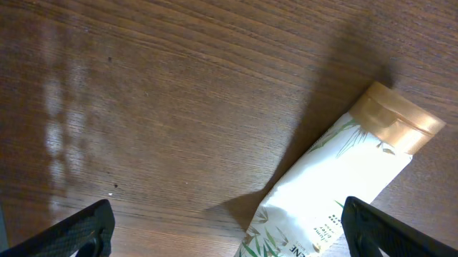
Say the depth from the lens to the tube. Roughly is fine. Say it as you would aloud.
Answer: one hundred forty-nine millimetres
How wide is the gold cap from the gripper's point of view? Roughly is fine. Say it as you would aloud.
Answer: twenty-six millimetres
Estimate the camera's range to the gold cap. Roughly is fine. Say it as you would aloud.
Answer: one hundred thirty-four millimetres
